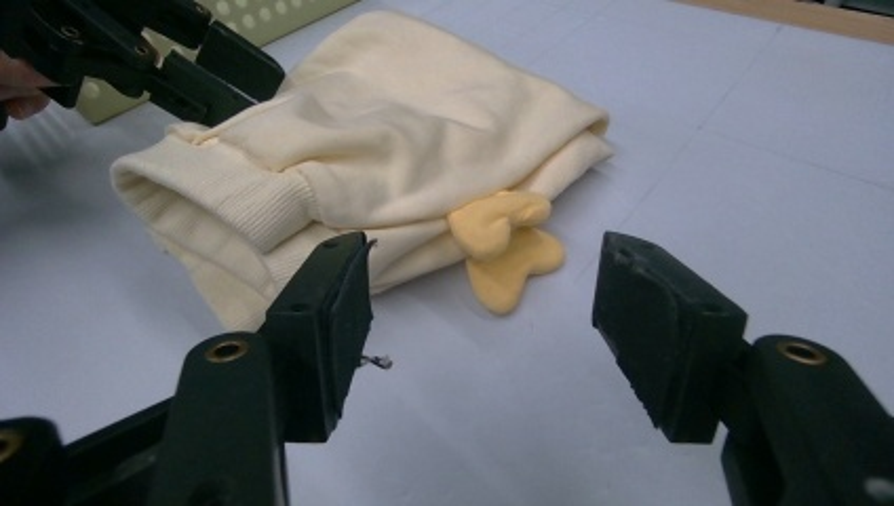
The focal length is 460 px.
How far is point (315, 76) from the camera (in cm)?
24.3
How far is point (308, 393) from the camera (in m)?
0.075
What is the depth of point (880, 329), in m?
0.168
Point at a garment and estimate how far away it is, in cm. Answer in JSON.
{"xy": [391, 135], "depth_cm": 18.0}
